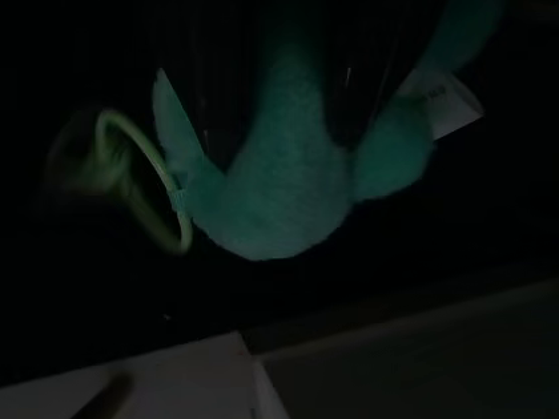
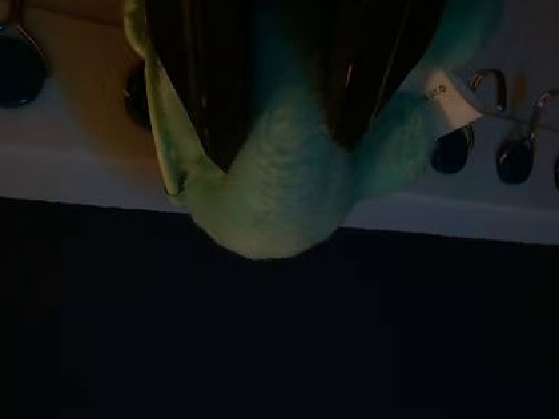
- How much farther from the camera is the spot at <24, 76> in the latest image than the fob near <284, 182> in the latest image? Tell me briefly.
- Estimated 5.2 centimeters.
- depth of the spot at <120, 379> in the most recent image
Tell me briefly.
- Depth: 18.0 centimeters.
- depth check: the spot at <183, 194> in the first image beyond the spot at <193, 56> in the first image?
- yes
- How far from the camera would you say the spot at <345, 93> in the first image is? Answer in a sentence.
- It's 8.0 centimeters away.
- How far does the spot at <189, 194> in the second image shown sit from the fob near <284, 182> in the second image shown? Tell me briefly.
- Best guess: 2.9 centimeters.
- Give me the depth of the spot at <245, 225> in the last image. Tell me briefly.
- Close to 10.0 centimeters.
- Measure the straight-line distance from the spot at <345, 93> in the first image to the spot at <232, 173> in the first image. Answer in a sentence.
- They're about 2.7 centimeters apart.
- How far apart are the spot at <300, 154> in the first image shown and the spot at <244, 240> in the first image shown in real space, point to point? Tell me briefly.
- Looks like 2.6 centimeters.
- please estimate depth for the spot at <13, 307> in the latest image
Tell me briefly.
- About 16.0 centimeters from the camera.
